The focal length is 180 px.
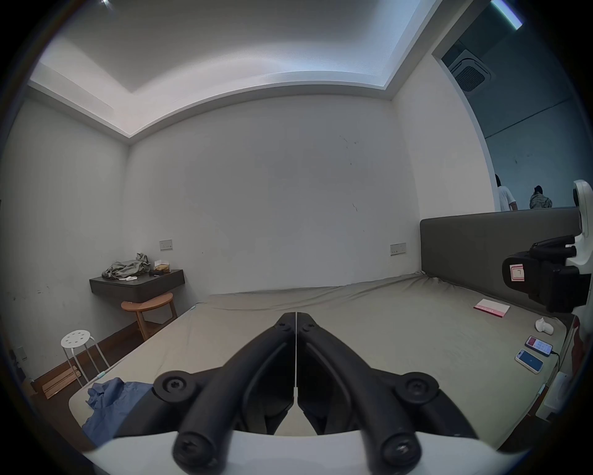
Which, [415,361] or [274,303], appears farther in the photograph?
[274,303]

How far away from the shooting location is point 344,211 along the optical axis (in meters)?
1.425

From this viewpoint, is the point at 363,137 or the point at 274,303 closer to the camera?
the point at 274,303

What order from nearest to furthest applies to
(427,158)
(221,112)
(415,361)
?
(415,361)
(427,158)
(221,112)

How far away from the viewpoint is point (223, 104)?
134.7 centimetres

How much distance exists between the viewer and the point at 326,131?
4.600 feet

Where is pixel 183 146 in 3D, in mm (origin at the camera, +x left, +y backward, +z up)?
(1168, -1400, 948)

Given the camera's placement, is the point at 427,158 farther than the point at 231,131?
No

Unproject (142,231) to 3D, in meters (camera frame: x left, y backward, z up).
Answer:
(1.669, -1.425, 0.075)

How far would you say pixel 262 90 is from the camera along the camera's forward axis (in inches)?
49.72

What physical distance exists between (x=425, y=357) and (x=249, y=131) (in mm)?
1948

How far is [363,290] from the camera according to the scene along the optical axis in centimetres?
123.8

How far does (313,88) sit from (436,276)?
2.051 metres

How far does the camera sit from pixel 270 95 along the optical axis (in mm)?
1351

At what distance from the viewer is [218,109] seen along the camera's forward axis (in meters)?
1.388

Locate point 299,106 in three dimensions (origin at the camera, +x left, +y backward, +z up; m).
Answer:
(-0.023, -1.393, 1.273)

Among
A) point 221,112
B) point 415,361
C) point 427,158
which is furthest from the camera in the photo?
point 221,112

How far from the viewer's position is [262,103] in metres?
1.389

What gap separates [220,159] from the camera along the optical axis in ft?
4.619

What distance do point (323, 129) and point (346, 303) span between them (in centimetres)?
146.1

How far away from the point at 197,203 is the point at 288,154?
0.933 metres

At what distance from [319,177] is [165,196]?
1.513 meters

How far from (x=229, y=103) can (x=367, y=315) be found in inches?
84.15
